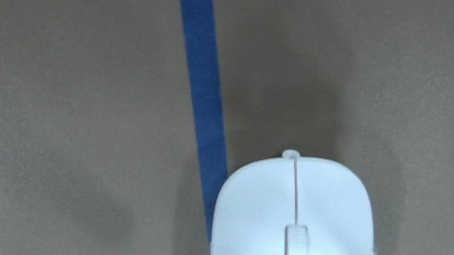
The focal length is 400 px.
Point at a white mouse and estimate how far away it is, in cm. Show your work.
Location: (293, 219)
Opposite edges: (214, 215), (371, 215)
Span in the image = 371 - 214 = 157 px
Physical span ~ 5.2 cm
Depth = focal length * physical span / span in the image = 400 * 5.2 / 157 = 13.2 cm
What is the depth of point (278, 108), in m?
0.139
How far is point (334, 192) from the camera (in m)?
0.130
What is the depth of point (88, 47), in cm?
12.5
